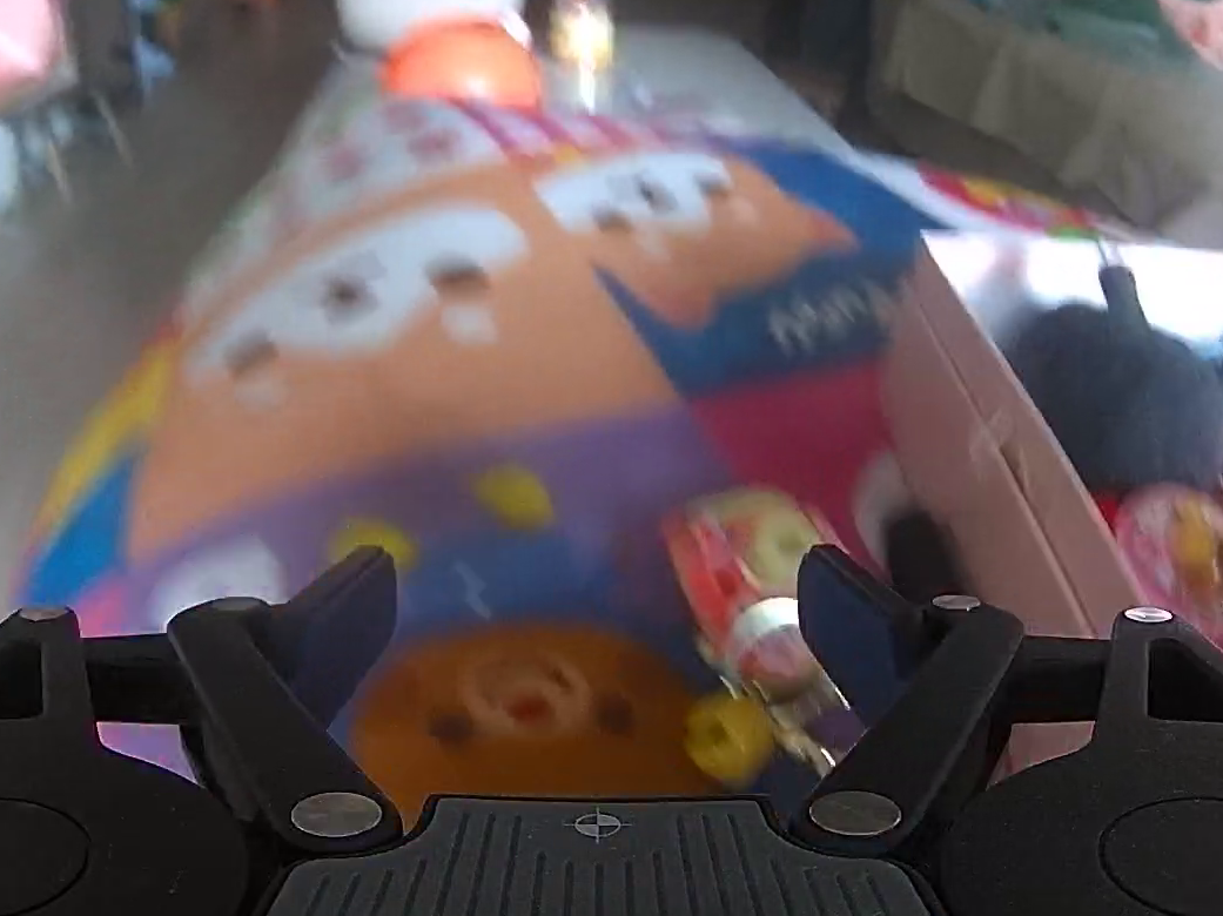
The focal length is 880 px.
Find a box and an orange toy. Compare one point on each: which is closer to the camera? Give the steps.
Box: at (979, 459), depth ≈ 22.1 cm
Orange toy: at (444, 61), depth ≈ 74.3 cm
Compare the depths: 22.1 < 74.3
Closer to the camera: box
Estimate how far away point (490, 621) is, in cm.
22.0
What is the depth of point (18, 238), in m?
1.619
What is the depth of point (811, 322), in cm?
34.5
